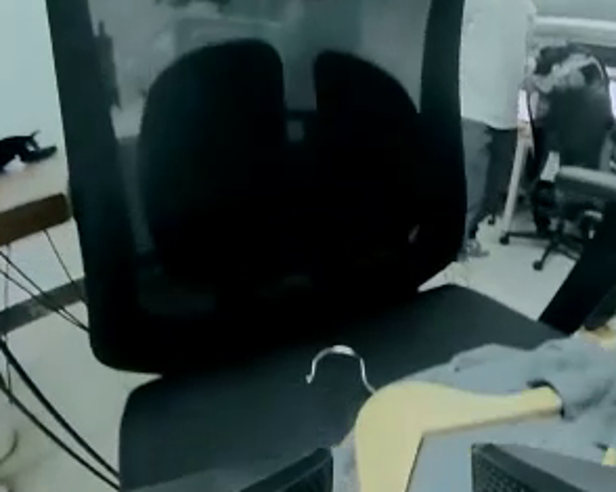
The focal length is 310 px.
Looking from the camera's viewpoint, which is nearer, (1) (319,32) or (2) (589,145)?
(1) (319,32)

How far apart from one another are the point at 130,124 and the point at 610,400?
1.530 feet

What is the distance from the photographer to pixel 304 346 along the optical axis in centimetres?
34.6

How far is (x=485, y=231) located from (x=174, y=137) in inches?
93.96

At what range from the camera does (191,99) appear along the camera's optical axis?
0.283 metres

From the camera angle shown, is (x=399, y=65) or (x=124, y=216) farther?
(x=399, y=65)

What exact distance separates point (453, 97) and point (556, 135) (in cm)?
152.8

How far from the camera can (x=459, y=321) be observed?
13.84 inches

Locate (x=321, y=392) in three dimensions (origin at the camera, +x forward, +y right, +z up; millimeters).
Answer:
(278, 9, -136)

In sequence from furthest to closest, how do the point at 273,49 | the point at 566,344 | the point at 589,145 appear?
the point at 589,145, the point at 273,49, the point at 566,344

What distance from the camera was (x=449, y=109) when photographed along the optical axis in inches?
14.78

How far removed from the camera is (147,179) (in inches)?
10.89

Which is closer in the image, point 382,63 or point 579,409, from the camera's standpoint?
point 579,409

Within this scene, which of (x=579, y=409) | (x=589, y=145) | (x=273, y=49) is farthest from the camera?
(x=589, y=145)

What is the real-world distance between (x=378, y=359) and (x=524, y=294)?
149.2 cm

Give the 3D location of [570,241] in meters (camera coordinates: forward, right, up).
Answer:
(1.579, 1.655, 0.070)

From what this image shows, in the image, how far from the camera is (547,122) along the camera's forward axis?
1.373 metres

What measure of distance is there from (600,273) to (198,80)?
48.5cm

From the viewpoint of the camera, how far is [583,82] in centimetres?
108.0

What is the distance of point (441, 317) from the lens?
366mm

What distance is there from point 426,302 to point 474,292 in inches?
3.17

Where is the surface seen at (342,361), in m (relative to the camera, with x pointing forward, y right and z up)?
(0.315, 0.033, -0.120)

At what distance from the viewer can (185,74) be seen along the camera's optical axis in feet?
0.914
